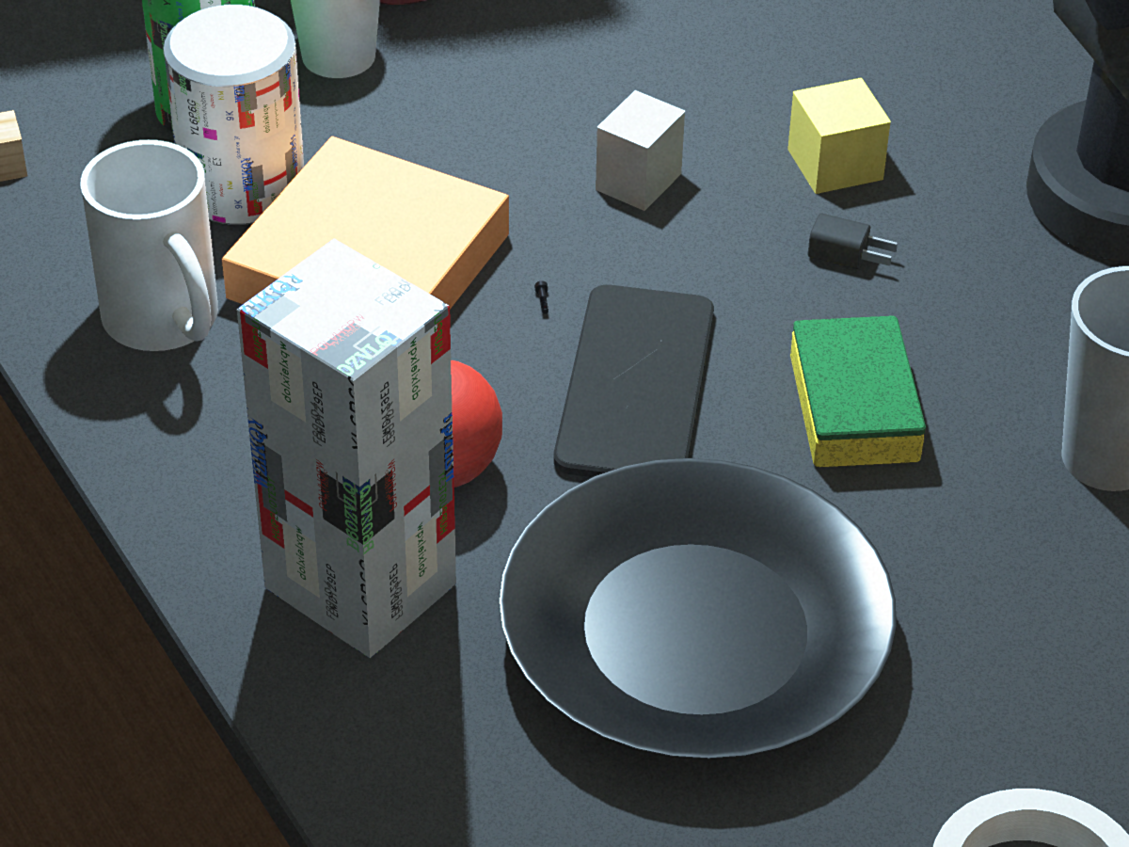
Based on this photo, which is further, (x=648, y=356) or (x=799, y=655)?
(x=648, y=356)

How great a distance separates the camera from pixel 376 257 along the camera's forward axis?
58.08 inches

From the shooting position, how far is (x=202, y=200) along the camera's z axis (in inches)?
55.98

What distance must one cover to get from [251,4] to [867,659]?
558 millimetres

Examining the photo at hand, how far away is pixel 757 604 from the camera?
1332mm

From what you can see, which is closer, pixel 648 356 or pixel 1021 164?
pixel 648 356

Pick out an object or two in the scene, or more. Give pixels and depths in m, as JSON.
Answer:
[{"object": "cube", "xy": [838, 135], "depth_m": 1.542}, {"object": "mug", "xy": [151, 250], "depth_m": 1.413}]

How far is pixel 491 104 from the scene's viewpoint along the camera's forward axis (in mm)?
1625

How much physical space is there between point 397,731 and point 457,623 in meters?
0.075

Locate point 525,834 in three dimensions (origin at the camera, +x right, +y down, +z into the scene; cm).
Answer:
(-1.8, 19.3, 123.5)

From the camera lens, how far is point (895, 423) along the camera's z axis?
4.572ft

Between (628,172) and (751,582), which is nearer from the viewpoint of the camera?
(751,582)

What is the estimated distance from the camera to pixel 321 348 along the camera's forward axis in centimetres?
118.6

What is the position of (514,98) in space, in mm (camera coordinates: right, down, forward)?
(-31, -202, 1629)

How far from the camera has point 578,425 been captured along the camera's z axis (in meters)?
1.415

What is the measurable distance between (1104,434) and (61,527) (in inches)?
45.85

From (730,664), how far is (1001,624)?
5.61 inches

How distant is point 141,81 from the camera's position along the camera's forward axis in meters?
1.636
